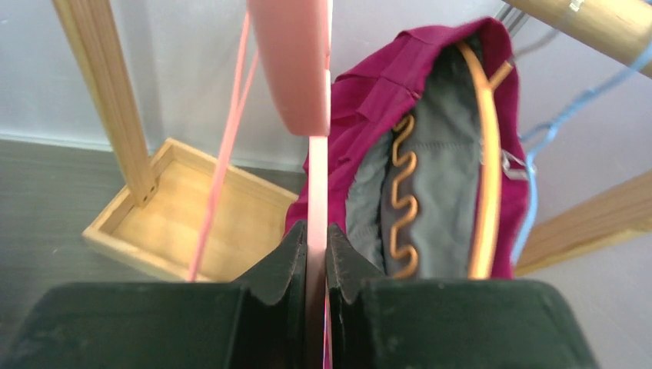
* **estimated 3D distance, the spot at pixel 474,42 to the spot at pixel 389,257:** 0.192 m
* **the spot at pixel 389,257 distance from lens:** 0.285 m
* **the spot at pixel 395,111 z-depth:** 0.272 m
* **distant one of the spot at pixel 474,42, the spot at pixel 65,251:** the spot at pixel 65,251
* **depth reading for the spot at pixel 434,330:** 0.031 m
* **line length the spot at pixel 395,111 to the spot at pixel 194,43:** 0.391 m
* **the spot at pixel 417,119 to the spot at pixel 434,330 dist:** 0.315 m
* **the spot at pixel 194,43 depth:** 0.515 m
